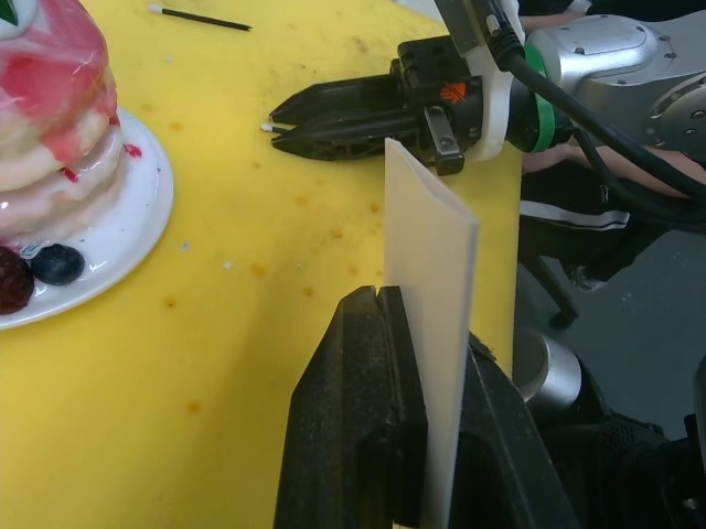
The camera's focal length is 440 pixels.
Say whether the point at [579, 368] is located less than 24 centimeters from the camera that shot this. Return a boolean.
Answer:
False
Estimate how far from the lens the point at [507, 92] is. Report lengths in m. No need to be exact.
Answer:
0.20 meters.
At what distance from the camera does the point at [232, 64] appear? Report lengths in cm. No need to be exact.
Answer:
24 centimeters.
